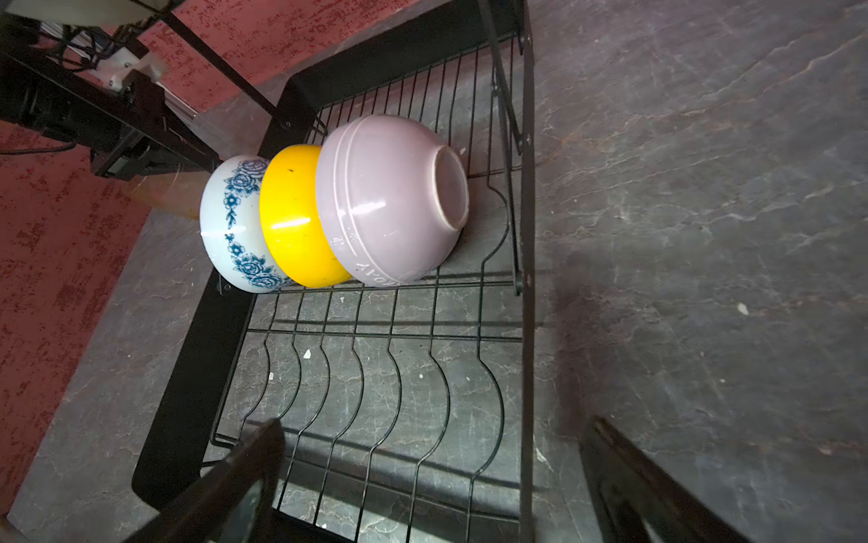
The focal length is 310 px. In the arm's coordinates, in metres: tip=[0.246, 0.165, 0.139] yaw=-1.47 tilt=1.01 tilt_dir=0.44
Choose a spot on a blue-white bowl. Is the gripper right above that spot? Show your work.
Blue-white bowl: at (236, 225)
Going straight down, the gripper lands at: (517, 430)
Offset right in the picture ≈ -0.169 m
Offset up in the picture ≈ 0.131 m
Picture right, in the arm's axes = (cos(yaw), sin(yaw)) = (cos(-1.47), sin(-1.47)) = (0.101, -0.995)
Picture up, in the arm's axes = (-sin(yaw), cos(yaw)) = (0.995, 0.101)
Move = offset right × picture right + offset up × picture up = -0.169 × (0.101, -0.995) + 0.131 × (0.995, 0.101) = (0.113, 0.181) m
Target = tip + move = (0.246, 0.165) + (0.113, 0.181) = (0.359, 0.346) m
Length of the move = √(0.113² + 0.181²) = 0.213 m
Lined up (within 0.02 m)? 0.213 ≥ 0.02, so no
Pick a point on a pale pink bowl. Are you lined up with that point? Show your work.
Pale pink bowl: at (385, 202)
Going straight down, the gripper lands at: (517, 430)
Offset right in the picture ≈ -0.036 m
Offset up in the picture ≈ 0.109 m
Picture right, in the arm's axes = (cos(yaw), sin(yaw)) = (cos(-1.47), sin(-1.47)) = (0.101, -0.995)
Picture up, in the arm's axes = (-sin(yaw), cos(yaw)) = (0.995, 0.101)
Move = offset right × picture right + offset up × picture up = -0.036 × (0.101, -0.995) + 0.109 × (0.995, 0.101) = (0.105, 0.047) m
Target = tip + move = (0.246, 0.165) + (0.105, 0.047) = (0.351, 0.212) m
Length of the move = √(0.105² + 0.047²) = 0.115 m
Lined up (within 0.02 m)? 0.115 ≥ 0.02, so no
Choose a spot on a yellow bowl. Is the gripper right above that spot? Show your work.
Yellow bowl: at (290, 220)
Going straight down, the gripper lands at: (517, 430)
Offset right in the picture ≈ -0.113 m
Offset up in the picture ≈ 0.120 m
Picture right, in the arm's axes = (cos(yaw), sin(yaw)) = (cos(-1.47), sin(-1.47)) = (0.101, -0.995)
Picture up, in the arm's axes = (-sin(yaw), cos(yaw)) = (0.995, 0.101)
Move = offset right × picture right + offset up × picture up = -0.113 × (0.101, -0.995) + 0.120 × (0.995, 0.101) = (0.108, 0.125) m
Target = tip + move = (0.246, 0.165) + (0.108, 0.125) = (0.354, 0.290) m
Length of the move = √(0.108² + 0.125²) = 0.165 m
Lined up (within 0.02 m)? 0.165 ≥ 0.02, so no
